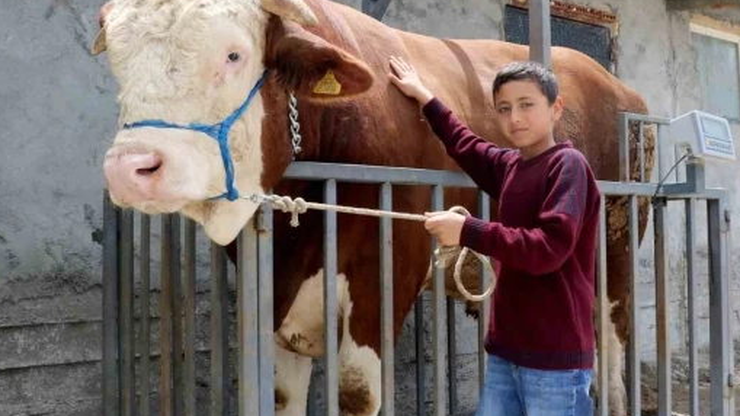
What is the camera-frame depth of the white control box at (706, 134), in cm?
368.6
